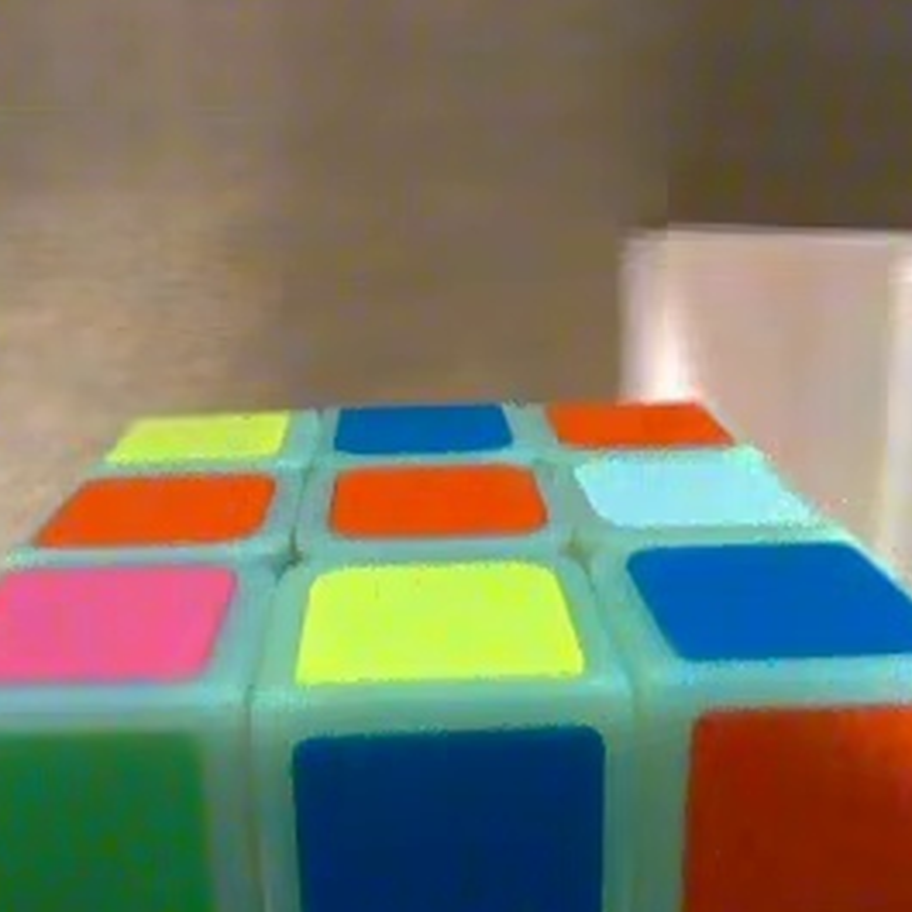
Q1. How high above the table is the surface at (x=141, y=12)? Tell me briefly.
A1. Measured up from the table, the surface at (x=141, y=12) is at 0.0 cm.

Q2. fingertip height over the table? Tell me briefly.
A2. The fingertips are 10.6 cm off the table.

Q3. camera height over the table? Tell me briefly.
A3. The lens's height over the table is 19.4 cm.

